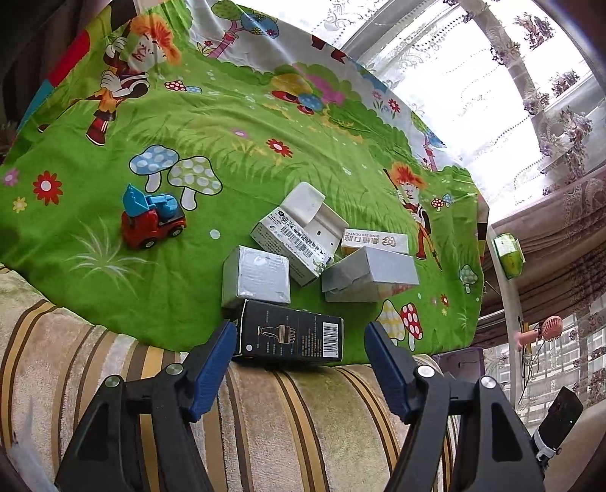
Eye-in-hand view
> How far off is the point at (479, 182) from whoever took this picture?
Roughly 65.3 cm.
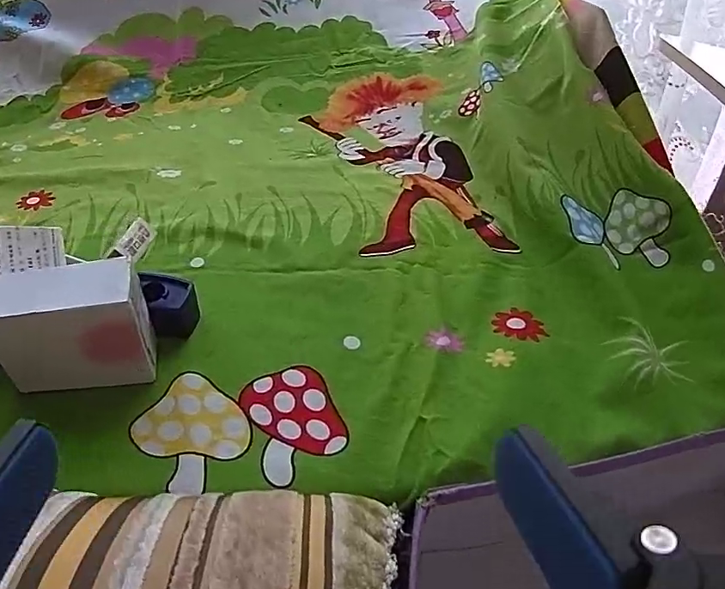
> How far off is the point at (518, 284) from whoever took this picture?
Roughly 34.8 cm.
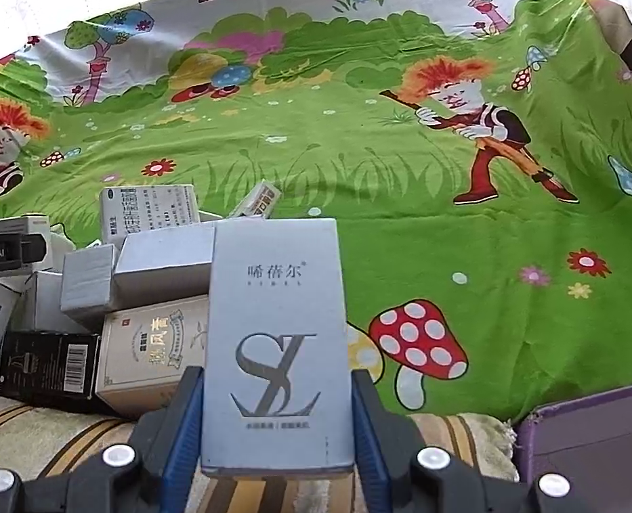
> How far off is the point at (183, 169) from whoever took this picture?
Roughly 40.0 cm.
